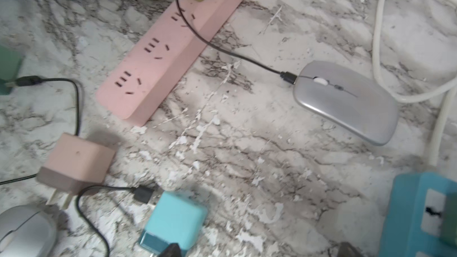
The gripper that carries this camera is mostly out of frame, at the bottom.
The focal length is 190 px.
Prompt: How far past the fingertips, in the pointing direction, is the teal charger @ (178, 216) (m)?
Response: 0.055 m

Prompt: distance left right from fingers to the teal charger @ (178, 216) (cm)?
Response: Left by 6.4 cm

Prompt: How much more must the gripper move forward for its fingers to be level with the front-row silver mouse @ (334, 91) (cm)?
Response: 13.1 cm

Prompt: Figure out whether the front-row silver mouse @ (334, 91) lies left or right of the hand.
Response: Right

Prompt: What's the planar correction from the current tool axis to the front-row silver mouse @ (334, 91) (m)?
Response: Right by 0.079 m, then up by 0.050 m

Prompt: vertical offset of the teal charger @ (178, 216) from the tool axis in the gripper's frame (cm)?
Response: Down by 3.1 cm

